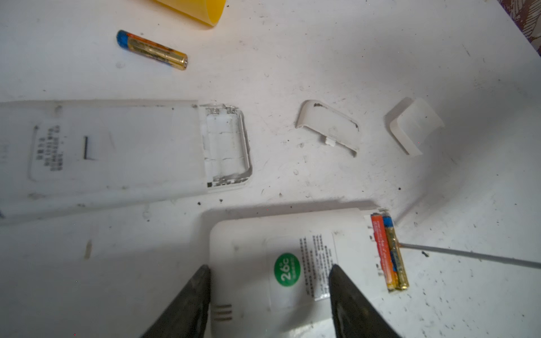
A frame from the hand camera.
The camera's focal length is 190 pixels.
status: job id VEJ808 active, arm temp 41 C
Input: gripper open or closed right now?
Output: The gripper is open.
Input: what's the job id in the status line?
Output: VEJ808
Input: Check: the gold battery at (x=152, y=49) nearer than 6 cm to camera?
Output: no
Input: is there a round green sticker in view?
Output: Yes, there is.
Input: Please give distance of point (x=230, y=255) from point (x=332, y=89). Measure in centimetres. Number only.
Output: 15.1
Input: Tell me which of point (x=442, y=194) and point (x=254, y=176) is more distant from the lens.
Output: point (x=442, y=194)
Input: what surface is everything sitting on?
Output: A white, slightly dirty tabletop
